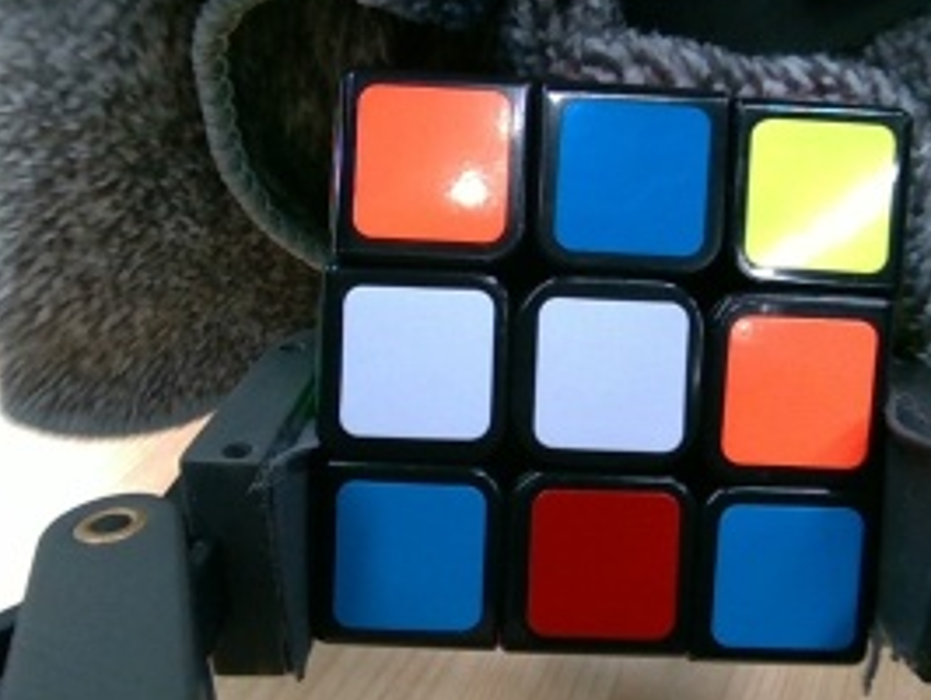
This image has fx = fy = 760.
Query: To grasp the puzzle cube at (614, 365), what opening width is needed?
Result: About 6.0 cm
